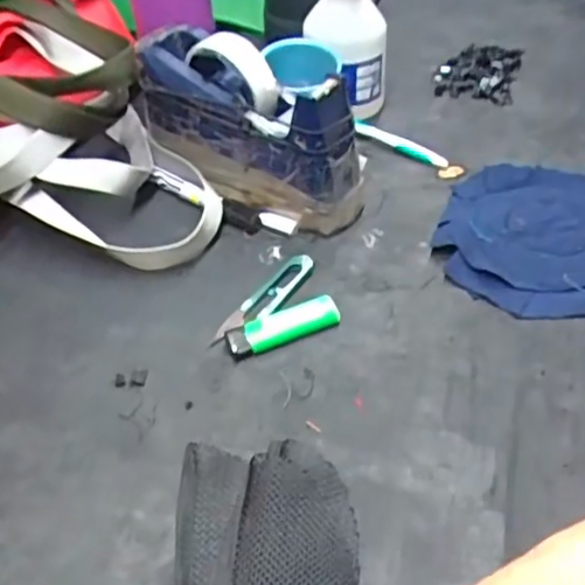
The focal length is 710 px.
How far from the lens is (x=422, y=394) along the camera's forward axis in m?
0.469

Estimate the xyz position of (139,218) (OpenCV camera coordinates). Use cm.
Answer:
(-12.8, -6.2, 60.2)

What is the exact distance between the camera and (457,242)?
547 mm

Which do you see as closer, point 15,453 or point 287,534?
point 287,534

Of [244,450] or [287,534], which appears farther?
[244,450]

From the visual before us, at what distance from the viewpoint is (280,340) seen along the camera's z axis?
0.491m

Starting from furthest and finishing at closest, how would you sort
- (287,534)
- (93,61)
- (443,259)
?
(93,61), (443,259), (287,534)

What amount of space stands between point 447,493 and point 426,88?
18.21 inches

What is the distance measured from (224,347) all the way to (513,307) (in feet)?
0.685

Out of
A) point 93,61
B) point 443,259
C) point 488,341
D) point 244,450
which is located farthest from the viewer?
point 93,61

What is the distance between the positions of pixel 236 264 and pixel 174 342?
0.090 meters

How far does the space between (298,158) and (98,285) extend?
18.2 cm

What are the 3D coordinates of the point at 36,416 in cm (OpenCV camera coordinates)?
(-16.5, 8.0, 47.3)

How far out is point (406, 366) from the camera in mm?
485

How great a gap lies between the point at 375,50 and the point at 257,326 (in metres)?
0.305

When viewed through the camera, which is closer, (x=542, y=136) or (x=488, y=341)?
(x=488, y=341)

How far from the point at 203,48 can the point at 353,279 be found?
21.9 cm

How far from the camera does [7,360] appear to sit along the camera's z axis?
0.509 metres

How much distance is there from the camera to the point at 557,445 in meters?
0.430

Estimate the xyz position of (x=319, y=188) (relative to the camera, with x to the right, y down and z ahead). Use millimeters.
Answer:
(21, -82, 553)

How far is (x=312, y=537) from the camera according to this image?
1.303ft

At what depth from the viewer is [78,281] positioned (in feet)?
1.837

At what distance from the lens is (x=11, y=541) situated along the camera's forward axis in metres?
0.412
